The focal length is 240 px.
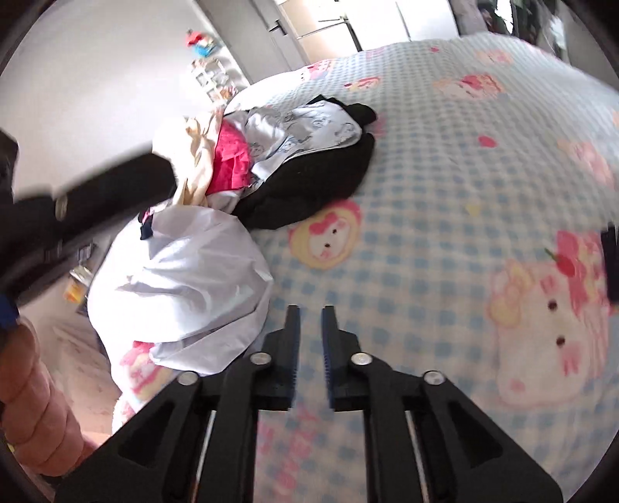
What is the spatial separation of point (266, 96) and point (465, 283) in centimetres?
105.1

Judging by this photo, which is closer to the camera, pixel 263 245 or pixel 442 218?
pixel 442 218

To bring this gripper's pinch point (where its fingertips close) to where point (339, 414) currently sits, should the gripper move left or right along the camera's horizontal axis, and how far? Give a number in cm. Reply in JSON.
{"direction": "right", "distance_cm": 2.6}

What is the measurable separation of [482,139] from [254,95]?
1.037 m

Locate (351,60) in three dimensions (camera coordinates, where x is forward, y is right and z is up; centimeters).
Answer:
(72.1, 18.0, 77.4)

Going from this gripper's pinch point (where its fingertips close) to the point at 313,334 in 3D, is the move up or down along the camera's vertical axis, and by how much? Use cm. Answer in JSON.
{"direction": "down", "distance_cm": 4.6}

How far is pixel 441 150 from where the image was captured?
31.9cm

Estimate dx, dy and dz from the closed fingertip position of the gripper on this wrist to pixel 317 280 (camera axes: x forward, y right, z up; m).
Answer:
(0.137, 0.011, 0.004)

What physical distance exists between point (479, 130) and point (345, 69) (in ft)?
2.093

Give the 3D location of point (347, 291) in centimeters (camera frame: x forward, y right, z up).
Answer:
(24.1, 4.2, -4.2)

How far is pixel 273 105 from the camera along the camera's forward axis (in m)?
0.773

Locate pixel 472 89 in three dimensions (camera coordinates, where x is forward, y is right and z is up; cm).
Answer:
(39.7, 43.4, 42.3)

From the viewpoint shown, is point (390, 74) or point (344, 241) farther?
point (390, 74)

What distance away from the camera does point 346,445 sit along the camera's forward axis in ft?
0.471

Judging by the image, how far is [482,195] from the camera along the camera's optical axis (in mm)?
240

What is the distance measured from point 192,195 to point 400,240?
1.022 ft

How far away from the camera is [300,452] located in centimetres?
15.3

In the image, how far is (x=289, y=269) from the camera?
0.291 metres

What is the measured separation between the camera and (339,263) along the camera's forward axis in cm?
27.0

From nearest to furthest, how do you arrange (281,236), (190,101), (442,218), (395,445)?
1. (395,445)
2. (442,218)
3. (281,236)
4. (190,101)

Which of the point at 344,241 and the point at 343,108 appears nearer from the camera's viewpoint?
the point at 344,241

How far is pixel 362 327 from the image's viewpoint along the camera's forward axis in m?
0.211

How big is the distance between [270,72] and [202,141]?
2.568 m

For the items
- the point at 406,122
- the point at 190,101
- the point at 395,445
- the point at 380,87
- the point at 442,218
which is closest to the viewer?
the point at 395,445

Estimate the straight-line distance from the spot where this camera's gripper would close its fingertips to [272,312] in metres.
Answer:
0.141

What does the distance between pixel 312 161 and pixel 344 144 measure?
0.061 metres

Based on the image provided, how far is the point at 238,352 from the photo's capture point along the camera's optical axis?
0.753 feet
